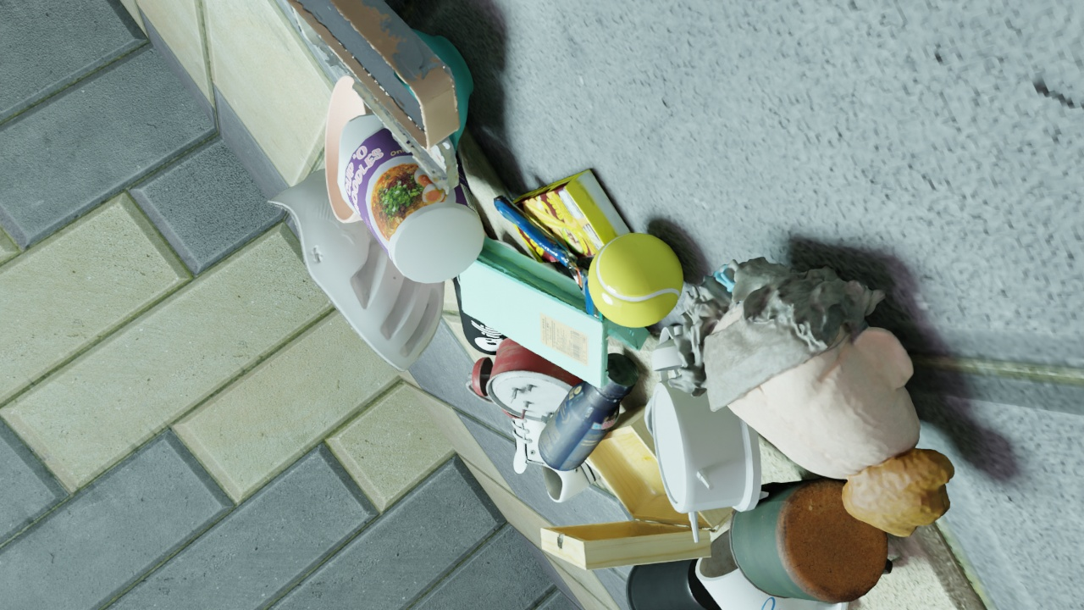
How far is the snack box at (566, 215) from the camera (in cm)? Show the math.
Edges: (527, 248), (618, 212)
True size ≈ 8.0 cm
Size in the image = √((618 − 527)² + (248 − 212)²) = 98 px
Focal length ≈ 780 px
Depth = focal length × true size / size in the image = 780 × 8.0 / 98 = 63.7 cm
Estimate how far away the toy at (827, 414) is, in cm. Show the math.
Edges: (692, 286), (952, 477)
True size ≈ 17.5 cm
Size in the image = √((952 − 692)² + (477 − 286)²) = 323 px
Depth = focal length × true size / size in the image = 780 × 17.5 / 323 = 42.3 cm
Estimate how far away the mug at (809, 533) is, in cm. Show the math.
Edges: (730, 540), (887, 540)
True size ≈ 11.2 cm
Size in the image = 887 − 730 = 157 px
Depth = focal length × true size / size in the image = 780 × 11.2 / 157 = 55.6 cm
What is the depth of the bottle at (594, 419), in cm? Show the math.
Edges: (630, 358), (548, 467)
True size ≈ 13.7 cm
Size in the image = √((630 − 548)² + (467 − 358)²) = 136 px
Depth = focal length × true size / size in the image = 780 × 13.7 / 136 = 78.6 cm
